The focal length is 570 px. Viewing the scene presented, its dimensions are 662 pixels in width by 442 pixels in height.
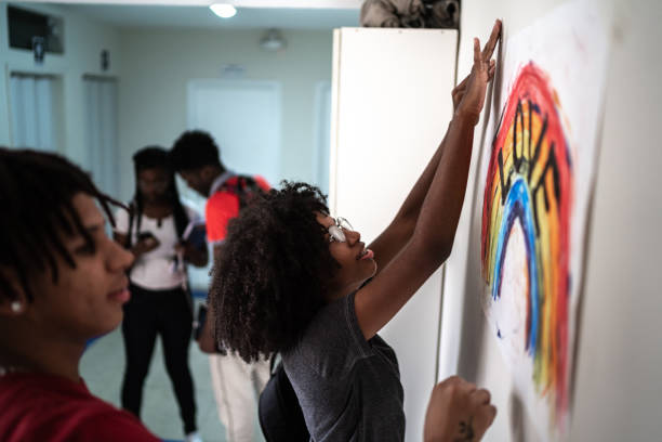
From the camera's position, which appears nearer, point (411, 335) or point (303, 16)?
point (411, 335)

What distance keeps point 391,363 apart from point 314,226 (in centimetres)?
32

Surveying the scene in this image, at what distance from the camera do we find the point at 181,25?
16.9 feet

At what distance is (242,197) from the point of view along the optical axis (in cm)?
232

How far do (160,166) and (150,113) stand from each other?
3.09 meters

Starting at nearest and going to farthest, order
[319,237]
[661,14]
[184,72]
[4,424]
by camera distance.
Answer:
[661,14] < [4,424] < [319,237] < [184,72]

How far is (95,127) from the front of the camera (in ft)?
16.4

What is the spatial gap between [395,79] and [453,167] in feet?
2.20

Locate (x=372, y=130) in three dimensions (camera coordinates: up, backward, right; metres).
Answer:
(0.29, -1.83, 0.13)

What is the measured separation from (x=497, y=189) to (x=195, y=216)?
1.94 meters

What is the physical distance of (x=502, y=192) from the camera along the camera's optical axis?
40.0 inches

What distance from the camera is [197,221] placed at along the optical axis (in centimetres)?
274

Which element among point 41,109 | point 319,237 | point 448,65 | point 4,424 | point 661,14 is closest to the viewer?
point 661,14

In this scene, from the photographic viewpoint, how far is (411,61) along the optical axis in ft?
5.85

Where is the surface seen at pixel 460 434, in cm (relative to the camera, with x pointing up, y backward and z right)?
(-33, -88, 20)

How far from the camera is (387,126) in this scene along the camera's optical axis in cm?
183

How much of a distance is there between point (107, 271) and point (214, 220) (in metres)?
1.52

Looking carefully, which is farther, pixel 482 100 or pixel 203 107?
pixel 203 107

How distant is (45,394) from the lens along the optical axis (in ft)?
2.20

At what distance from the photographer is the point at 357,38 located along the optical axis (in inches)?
70.0

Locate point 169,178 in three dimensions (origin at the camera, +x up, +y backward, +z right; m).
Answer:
(0.20, -2.65, -0.75)

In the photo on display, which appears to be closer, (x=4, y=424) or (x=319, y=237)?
(x=4, y=424)

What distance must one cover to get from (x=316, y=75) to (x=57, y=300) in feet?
16.0
